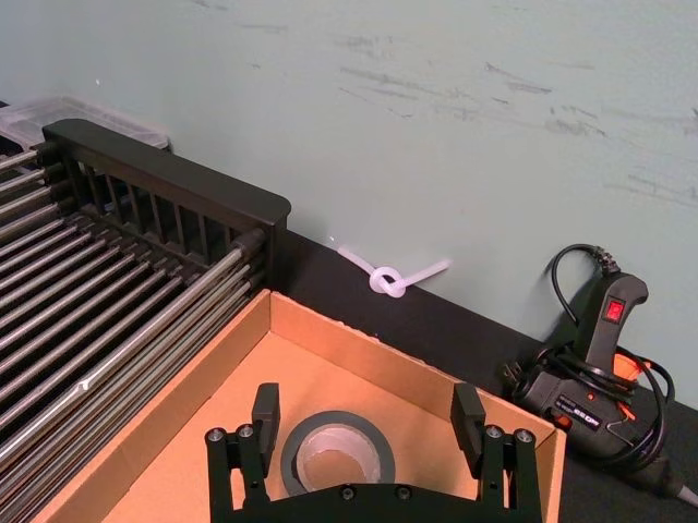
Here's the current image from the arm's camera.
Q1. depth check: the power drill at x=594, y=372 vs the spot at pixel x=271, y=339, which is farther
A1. The spot at pixel x=271, y=339.

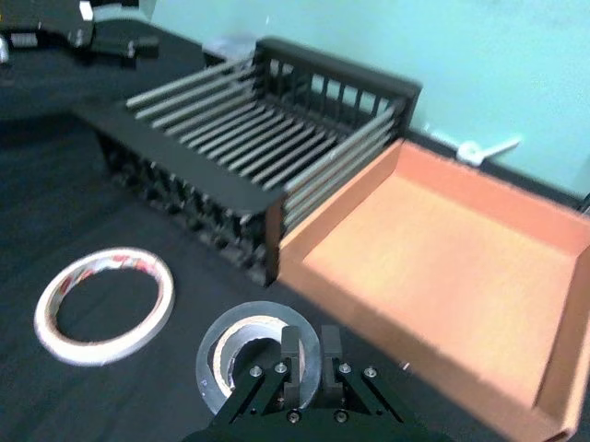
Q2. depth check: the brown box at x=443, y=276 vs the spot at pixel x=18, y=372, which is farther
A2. The brown box at x=443, y=276.

